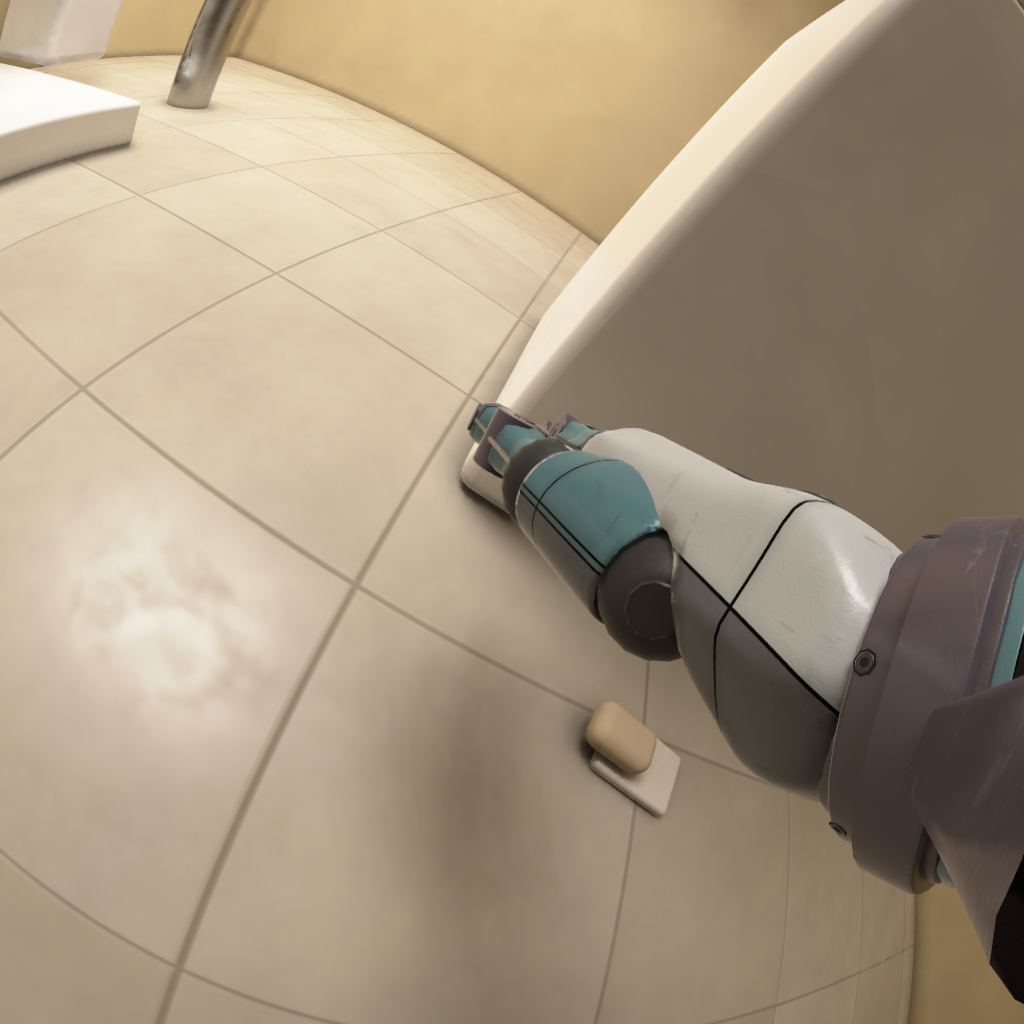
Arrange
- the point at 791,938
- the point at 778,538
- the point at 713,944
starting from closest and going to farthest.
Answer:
the point at 778,538, the point at 713,944, the point at 791,938

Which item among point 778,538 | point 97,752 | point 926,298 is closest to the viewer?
point 778,538

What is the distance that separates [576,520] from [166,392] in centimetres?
39.3

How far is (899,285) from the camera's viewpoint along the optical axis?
230mm

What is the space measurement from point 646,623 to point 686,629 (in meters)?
0.011

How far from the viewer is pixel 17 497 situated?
0.201 meters

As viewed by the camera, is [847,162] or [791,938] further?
[791,938]

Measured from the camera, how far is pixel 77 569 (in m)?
0.215

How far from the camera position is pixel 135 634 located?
0.223 metres

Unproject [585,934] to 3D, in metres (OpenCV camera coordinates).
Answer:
(0.057, 0.327, 0.258)

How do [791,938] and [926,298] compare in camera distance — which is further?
[791,938]

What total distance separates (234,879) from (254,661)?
0.468ft

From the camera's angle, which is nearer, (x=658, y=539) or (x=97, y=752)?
(x=658, y=539)

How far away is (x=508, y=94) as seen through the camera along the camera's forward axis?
1.303 metres

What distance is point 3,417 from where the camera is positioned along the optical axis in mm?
211

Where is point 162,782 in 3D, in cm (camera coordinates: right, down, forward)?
(-20.1, 15.6, 18.7)

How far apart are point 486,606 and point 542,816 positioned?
18.2cm

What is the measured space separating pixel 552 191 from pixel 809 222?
5.587 feet

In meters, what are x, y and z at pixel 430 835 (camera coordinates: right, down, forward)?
(-0.054, 0.215, 0.259)

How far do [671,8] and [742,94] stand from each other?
1.459m

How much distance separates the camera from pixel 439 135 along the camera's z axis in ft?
4.788

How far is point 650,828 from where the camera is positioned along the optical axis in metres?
0.348

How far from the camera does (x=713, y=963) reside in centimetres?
27.8
